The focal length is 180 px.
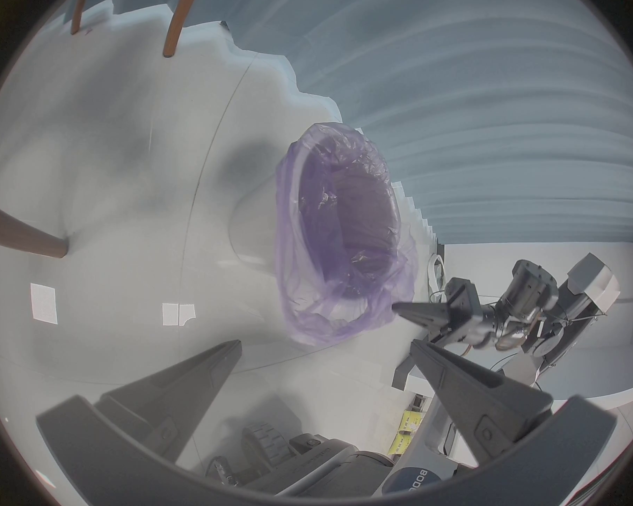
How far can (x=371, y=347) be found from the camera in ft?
2.456

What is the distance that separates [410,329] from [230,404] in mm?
1228

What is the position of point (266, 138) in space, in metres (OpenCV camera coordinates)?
(-0.121, -0.275, 0.382)

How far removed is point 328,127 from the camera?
148 millimetres

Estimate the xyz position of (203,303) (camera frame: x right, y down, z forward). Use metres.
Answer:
(-0.212, 0.093, 0.299)

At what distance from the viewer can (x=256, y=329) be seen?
1.239 feet

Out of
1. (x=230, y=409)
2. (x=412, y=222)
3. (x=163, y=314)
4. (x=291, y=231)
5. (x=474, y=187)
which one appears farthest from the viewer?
(x=412, y=222)

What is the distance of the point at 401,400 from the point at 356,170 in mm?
1913

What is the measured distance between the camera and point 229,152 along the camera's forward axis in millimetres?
323

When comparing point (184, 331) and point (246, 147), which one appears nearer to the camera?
point (184, 331)

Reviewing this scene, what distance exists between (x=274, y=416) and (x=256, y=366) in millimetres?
196

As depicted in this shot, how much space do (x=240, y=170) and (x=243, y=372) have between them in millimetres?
442

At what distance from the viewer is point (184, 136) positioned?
0.833 ft

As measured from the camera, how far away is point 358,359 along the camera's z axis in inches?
26.61

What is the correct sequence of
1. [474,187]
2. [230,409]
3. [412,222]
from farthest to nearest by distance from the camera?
[412,222] > [474,187] > [230,409]

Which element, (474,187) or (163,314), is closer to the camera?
(163,314)

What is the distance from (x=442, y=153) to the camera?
0.564 meters

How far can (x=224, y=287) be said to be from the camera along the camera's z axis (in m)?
0.330

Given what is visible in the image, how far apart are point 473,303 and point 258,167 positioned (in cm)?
44.8

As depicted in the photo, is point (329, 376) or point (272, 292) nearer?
point (272, 292)

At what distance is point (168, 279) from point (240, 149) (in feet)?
0.955

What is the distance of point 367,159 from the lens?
204mm

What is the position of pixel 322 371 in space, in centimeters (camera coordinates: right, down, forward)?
(1.8, 38.9, 52.7)
